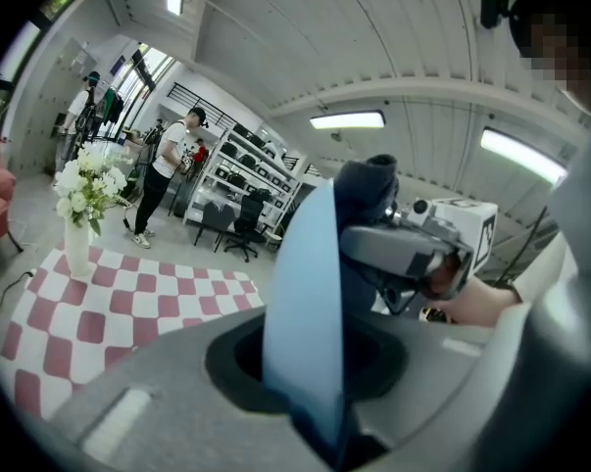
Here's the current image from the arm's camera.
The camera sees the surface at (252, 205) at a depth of 8.5ft.
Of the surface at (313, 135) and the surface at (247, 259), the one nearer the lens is the surface at (247, 259).
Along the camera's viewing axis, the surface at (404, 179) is 8.5ft out.
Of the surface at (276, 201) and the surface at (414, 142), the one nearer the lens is the surface at (414, 142).
